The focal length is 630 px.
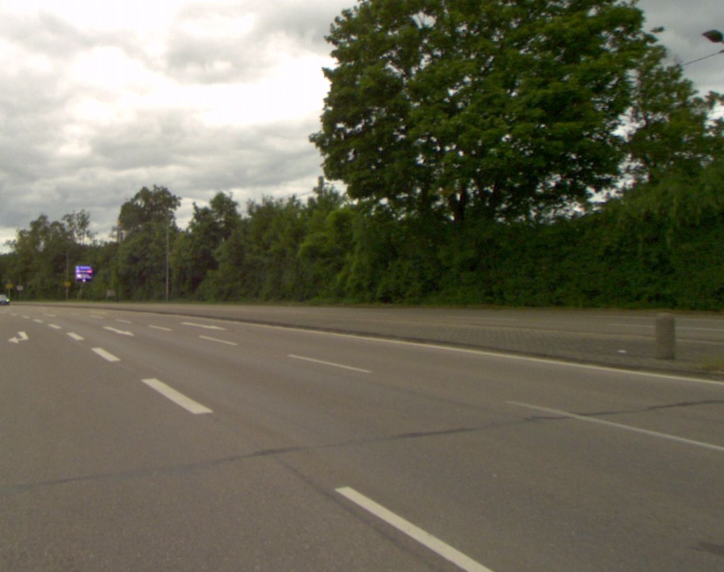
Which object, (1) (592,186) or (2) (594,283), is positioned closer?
(2) (594,283)

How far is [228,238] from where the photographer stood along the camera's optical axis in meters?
55.9

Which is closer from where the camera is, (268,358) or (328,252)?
(268,358)

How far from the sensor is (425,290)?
33.7 m

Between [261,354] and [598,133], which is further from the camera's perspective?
[598,133]

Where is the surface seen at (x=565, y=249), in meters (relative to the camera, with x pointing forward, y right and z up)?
(27.30, 7.10, 1.38)

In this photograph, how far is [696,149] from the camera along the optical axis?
89.3ft

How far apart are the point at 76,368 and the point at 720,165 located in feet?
73.2

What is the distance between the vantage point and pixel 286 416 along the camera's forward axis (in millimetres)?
7751

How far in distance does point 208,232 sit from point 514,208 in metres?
29.8

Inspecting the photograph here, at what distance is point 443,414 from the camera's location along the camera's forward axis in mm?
8174

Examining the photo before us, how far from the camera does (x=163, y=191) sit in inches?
2687

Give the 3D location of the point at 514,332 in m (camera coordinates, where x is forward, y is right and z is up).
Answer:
(17.99, 3.55, -1.18)

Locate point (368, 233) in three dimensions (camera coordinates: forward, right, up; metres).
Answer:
(34.44, -0.04, 2.71)

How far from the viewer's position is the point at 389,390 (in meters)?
9.62

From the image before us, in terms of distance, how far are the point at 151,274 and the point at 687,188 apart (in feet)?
165

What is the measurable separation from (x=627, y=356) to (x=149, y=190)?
207 feet

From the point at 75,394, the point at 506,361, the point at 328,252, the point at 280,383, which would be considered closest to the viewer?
the point at 75,394

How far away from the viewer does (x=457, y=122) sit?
2477 cm

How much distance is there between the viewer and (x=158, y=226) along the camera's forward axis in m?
60.9

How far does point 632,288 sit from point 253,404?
19701 mm

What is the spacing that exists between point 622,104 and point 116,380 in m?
21.3

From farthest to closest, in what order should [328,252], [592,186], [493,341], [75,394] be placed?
[328,252], [592,186], [493,341], [75,394]
